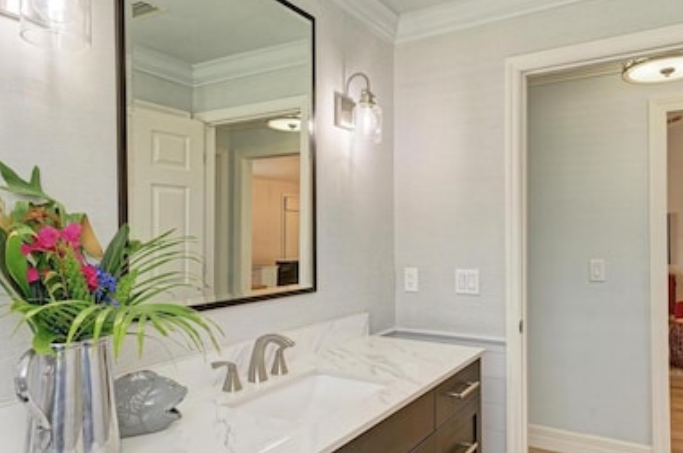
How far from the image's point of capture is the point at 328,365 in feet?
5.84

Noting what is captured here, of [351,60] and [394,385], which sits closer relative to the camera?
[394,385]

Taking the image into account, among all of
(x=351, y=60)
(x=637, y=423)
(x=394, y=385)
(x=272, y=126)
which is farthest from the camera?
(x=637, y=423)

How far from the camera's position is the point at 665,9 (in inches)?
74.8

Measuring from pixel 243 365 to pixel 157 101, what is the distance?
0.82 m

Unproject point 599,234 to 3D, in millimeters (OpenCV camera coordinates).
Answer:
(1524, 48, 2945)

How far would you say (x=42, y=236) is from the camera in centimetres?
91

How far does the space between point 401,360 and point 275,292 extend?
1.65 feet

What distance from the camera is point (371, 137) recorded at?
2.18 m

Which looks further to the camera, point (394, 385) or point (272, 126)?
point (272, 126)

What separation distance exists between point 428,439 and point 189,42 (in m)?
1.38

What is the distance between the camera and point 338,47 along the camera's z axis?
2127 millimetres

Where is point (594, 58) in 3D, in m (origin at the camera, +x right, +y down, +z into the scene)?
(1.03, -0.68, 2.03)

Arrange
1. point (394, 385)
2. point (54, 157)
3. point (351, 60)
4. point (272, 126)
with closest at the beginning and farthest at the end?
1. point (54, 157)
2. point (394, 385)
3. point (272, 126)
4. point (351, 60)

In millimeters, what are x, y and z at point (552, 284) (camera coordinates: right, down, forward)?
(1312, 362, 3110)

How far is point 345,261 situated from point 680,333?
4.16 meters

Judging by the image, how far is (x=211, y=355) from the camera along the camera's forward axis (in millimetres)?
1529

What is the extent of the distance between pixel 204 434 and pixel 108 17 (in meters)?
1.03

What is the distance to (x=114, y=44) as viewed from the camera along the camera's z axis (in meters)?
1.32

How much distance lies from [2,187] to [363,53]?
5.23 ft

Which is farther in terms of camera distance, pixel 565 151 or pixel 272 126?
pixel 565 151

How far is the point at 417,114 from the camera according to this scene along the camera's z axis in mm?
2454

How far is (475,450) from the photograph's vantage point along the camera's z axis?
1.88 metres
